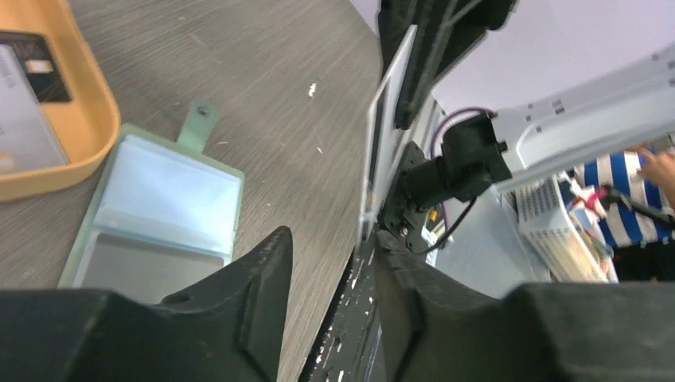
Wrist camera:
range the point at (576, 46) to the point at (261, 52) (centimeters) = 53.2
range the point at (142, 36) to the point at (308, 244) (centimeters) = 24.0
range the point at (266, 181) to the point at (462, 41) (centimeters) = 22.7
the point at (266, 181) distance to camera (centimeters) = 33.5
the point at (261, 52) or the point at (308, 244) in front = point at (308, 244)
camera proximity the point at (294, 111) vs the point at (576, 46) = point at (294, 111)
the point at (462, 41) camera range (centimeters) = 15.5
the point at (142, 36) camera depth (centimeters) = 29.8
